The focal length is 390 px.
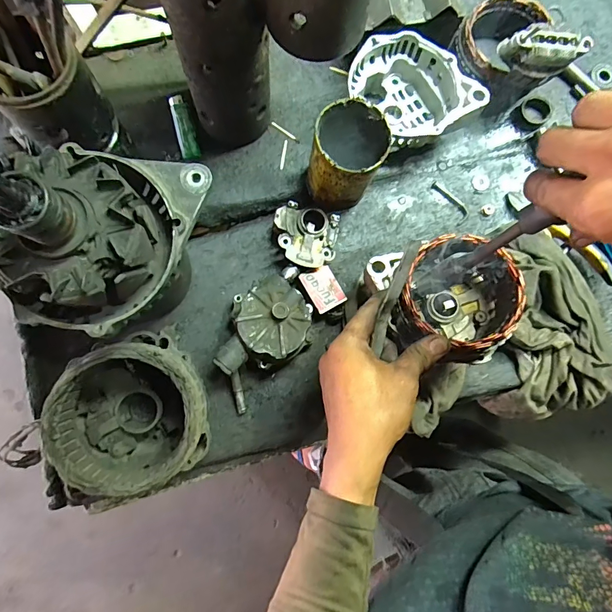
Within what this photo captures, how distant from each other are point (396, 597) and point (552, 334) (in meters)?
0.318

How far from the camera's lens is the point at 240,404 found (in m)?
0.448

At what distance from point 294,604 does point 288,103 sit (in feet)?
1.708

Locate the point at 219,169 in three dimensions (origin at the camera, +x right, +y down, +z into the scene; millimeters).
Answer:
(-106, -167, 479)

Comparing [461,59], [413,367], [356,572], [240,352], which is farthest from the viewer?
[461,59]

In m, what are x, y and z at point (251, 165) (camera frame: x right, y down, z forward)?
(-0.068, -0.175, 0.490)

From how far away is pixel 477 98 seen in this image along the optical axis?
42.8cm

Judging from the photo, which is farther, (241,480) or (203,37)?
(241,480)

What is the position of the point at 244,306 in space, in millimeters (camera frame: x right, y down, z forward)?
(-66, 0, 420)

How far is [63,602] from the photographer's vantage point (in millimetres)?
1185

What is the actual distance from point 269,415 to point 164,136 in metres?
0.363

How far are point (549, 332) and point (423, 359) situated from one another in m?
0.207

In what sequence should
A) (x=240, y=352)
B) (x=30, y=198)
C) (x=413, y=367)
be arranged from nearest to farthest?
(x=30, y=198)
(x=413, y=367)
(x=240, y=352)

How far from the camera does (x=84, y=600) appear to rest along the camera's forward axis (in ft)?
3.896

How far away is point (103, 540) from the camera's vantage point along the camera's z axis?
122.3cm

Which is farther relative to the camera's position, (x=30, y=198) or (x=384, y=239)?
(x=384, y=239)

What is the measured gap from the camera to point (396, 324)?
1.307ft

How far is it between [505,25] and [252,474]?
1229mm

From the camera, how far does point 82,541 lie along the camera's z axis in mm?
1228

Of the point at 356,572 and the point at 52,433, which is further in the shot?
the point at 52,433

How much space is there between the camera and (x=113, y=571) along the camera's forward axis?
3.964 ft

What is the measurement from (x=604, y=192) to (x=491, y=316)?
0.266 meters

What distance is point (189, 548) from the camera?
121.2 centimetres
